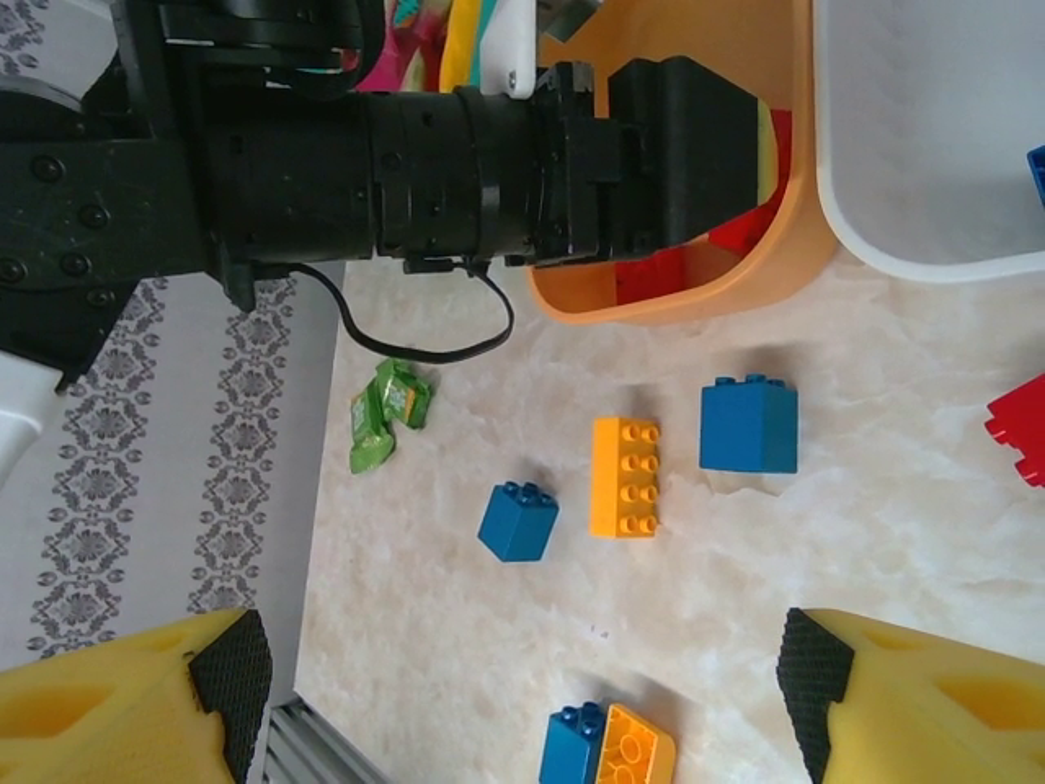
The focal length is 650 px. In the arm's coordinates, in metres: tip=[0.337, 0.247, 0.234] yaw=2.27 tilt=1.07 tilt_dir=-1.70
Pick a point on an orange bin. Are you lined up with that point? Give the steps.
Orange bin: at (756, 41)
Spot straight below the gripper: (1004, 591)
Gap right in the image ≈ -0.061 m
Gap up in the image ≈ 0.275 m
Image right, in the arm's axes = (cos(yaw), sin(yaw)) = (cos(2.27), sin(2.27)) = (-0.644, 0.765)
Image up, in the arm's axes = (-sin(yaw), cos(yaw)) = (-0.765, -0.644)
Move = gap right × image right + gap up × image up = -0.061 × (-0.644, 0.765) + 0.275 × (-0.765, -0.644) = (-0.171, -0.224) m
Target = tip + move = (0.337, 0.247) + (-0.171, -0.224) = (0.166, 0.023) m
Distance to move = √((-0.171)² + (-0.224)²) = 0.282 m
Lined up (within 0.02 m)? 0.282 ≥ 0.02, so no
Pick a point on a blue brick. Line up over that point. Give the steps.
Blue brick: at (748, 417)
Spot straight below the gripper: (1004, 591)
Gap right in the image ≈ -0.075 m
Gap up in the image ≈ 0.072 m
Image right, in the arm's axes = (cos(yaw), sin(yaw)) = (cos(2.27), sin(2.27)) = (-0.644, 0.765)
Image up, in the arm's axes = (-sin(yaw), cos(yaw)) = (-0.765, -0.644)
Move = gap right × image right + gap up × image up = -0.075 × (-0.644, 0.765) + 0.072 × (-0.765, -0.644) = (-0.007, -0.104) m
Target = tip + move = (0.337, 0.247) + (-0.007, -0.104) = (0.330, 0.143) m
Distance to move = √((-0.007)² + (-0.104)²) = 0.104 m
Lined up already (within 0.02 m)? 0.104 ≥ 0.02, so no
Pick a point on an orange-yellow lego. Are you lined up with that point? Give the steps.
Orange-yellow lego: at (626, 461)
Spot straight below the gripper: (1004, 591)
Gap right in the image ≈ -0.149 m
Gap up in the image ≈ 0.062 m
Image right, in the arm's axes = (cos(yaw), sin(yaw)) = (cos(2.27), sin(2.27)) = (-0.644, 0.765)
Image up, in the arm's axes = (-sin(yaw), cos(yaw)) = (-0.765, -0.644)
Move = gap right × image right + gap up × image up = -0.149 × (-0.644, 0.765) + 0.062 × (-0.765, -0.644) = (0.049, -0.154) m
Target = tip + move = (0.337, 0.247) + (0.049, -0.154) = (0.386, 0.093) m
Distance to move = √(0.049² + (-0.154)²) = 0.162 m
Lined up (within 0.02 m)? 0.162 ≥ 0.02, so no
